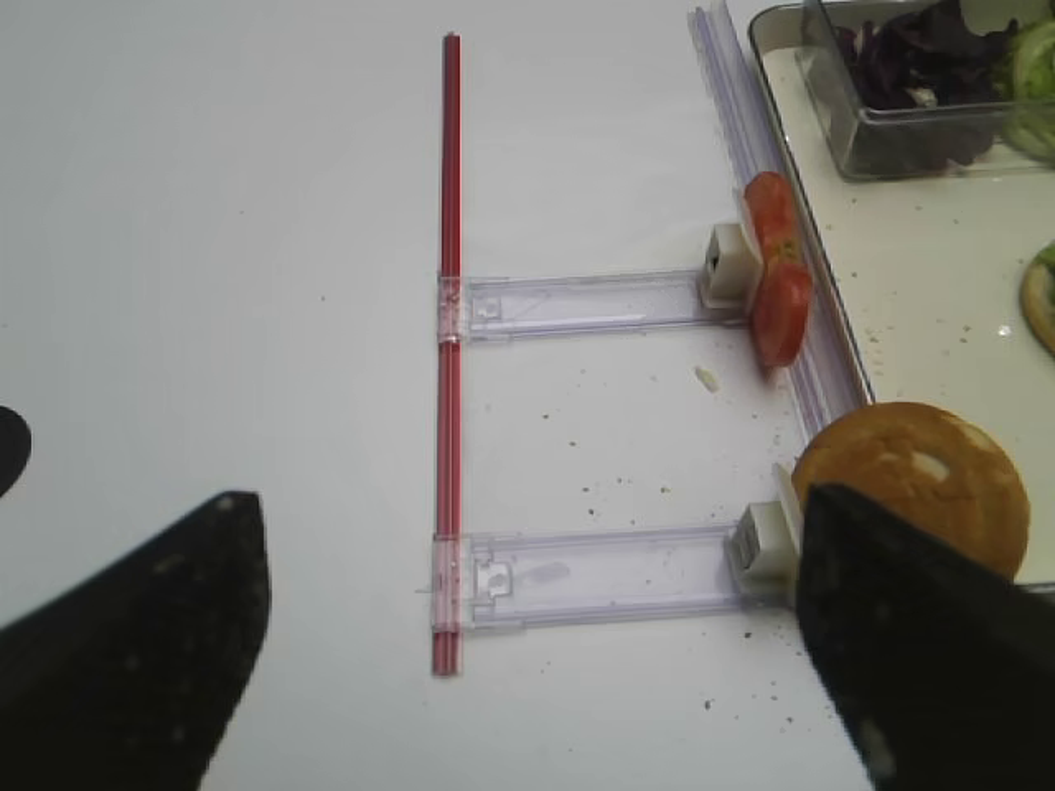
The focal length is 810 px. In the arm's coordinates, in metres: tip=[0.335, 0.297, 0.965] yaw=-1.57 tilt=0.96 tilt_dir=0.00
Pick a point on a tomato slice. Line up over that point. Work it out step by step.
Tomato slice: at (782, 300)
Spot straight below the gripper: (530, 752)
Offset right in the image ≈ 0.111 m
Offset up in the image ≈ 0.170 m
Image right, in the arm's axes = (cos(yaw), sin(yaw)) = (cos(-1.57), sin(-1.57)) = (0.001, -1.000)
Image up, in the arm's axes = (-sin(yaw), cos(yaw)) = (1.000, 0.001)
Move = offset right × image right + offset up × image up = 0.111 × (0.001, -1.000) + 0.170 × (1.000, 0.001) = (0.170, -0.111) m
Goal = tip + move = (0.335, 0.297) + (0.170, -0.111) = (0.505, 0.186) m
Length of the move = √(0.170² + (-0.111)²) = 0.203 m
Already lined up (within 0.02 m)? 0.203 ≥ 0.02, so no
